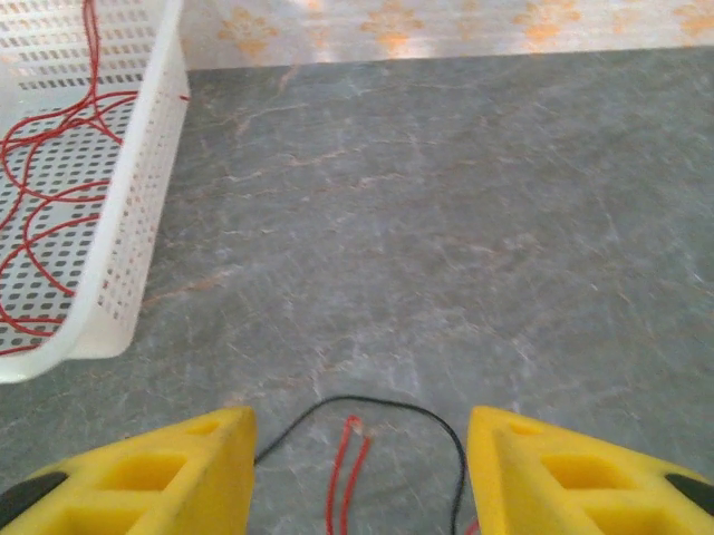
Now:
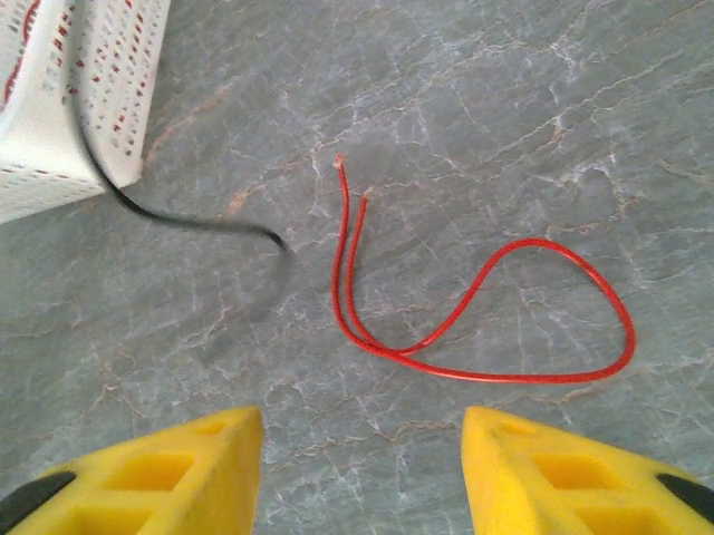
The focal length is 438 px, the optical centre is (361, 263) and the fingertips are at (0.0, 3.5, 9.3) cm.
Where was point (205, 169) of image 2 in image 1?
[198, 357]
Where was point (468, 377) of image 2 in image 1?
out of view
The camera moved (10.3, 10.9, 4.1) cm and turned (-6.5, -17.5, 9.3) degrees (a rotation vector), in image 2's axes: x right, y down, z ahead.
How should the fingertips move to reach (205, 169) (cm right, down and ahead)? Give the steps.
Same point in image 1: (198, 357)
Lens distortion: small
With the camera's turn undone = (198, 357) rotated by (6.5, 17.5, -9.3) degrees = (352, 315)
Shift in x = 352 - 205 = 147 px
Pixels from centre = 352 - 361 = -9 px
Depth = (focal length * move right - pixels from centre * move ahead) / shift = (438 * 10.3 - (-9) * 4.1) / 147 = (4511.4 - (-36.9)) / 147 = 4548.3 / 147 = 30.9 cm
Right of the camera = (x - centre x) * depth / focal length = (205 - 361) * 30.9 / 438 = -11.0 cm
Down from the camera = (y - centre y) * depth / focal length = (169 - 263) * 30.9 / 438 = -6.6 cm
Offset = (right, down, depth) - fingertips = (-11.0, -6.6, 30.9) - (0.0, 3.5, 9.3) = (-11.0, -10.1, 21.6) cm
Between the fingers? no
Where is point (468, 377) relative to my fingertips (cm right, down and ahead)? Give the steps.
Same point in image 1: out of view, so can't triangulate
Depth: about 17.8 cm
Right of the camera = (x - centre x) * depth / focal length = (468 - 361) * 17.8 / 438 = 4.3 cm
Down from the camera = (y - centre y) * depth / focal length = (377 - 263) * 17.8 / 438 = 4.6 cm
Offset = (right, down, depth) - fingertips = (4.3, 4.6, 17.8) - (0.0, 3.5, 9.3) = (4.3, 1.1, 8.5) cm
Between the fingers? no
